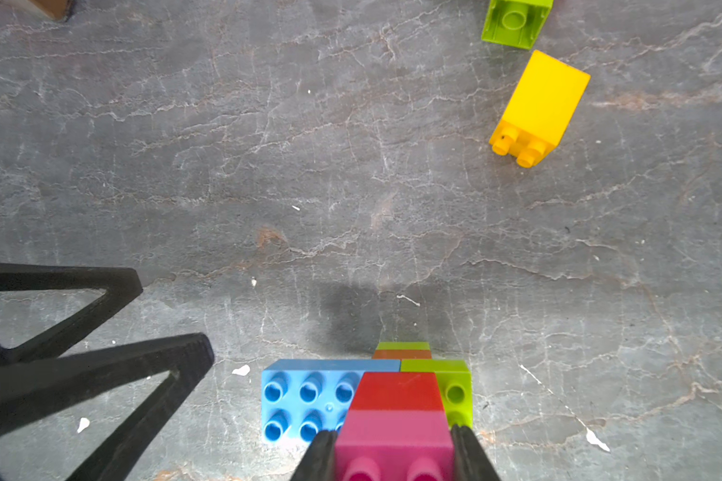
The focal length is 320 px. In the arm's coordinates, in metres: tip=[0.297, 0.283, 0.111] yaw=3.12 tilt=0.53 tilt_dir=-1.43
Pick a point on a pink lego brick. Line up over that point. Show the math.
Pink lego brick: at (394, 447)
Going straight down, the gripper lands at: (394, 444)
Error right in the picture ≈ 0.001 m
Error up in the picture ≈ 0.005 m
Picture right, in the arm's axes = (cos(yaw), sin(yaw)) = (cos(3.12), sin(3.12)) = (-1.000, 0.022)
Picture up, in the arm's axes = (-sin(yaw), cos(yaw)) = (-0.022, -1.000)
Move = error right * picture right + error up * picture up = 0.001 * (-1.000, 0.022) + 0.005 * (-0.022, -1.000) = (-0.001, -0.005) m
Goal = tip + move = (0.297, 0.283) + (-0.001, -0.005) = (0.296, 0.278) m
Length of the move = sqrt((-0.001)^2 + (-0.005)^2) = 0.005 m
Lined up before the move (within 0.02 m)? 0.005 < 0.02, so yes
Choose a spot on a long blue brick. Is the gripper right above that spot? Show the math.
Long blue brick: at (308, 390)
Going straight down, the gripper lands at: (394, 444)
Error right in the picture ≈ -0.043 m
Error up in the picture ≈ 0.000 m
Picture right, in the arm's axes = (cos(yaw), sin(yaw)) = (cos(3.12), sin(3.12)) = (-1.000, 0.022)
Picture up, in the arm's axes = (-sin(yaw), cos(yaw)) = (-0.022, -1.000)
Move = error right * picture right + error up * picture up = -0.043 * (-1.000, 0.022) + 0.000 * (-0.022, -1.000) = (0.043, -0.001) m
Goal = tip + move = (0.297, 0.283) + (0.043, -0.001) = (0.340, 0.282) m
Length of the move = sqrt(0.043^2 + (-0.001)^2) = 0.043 m
Lined up (within 0.02 m)? 0.043 >= 0.02, so no
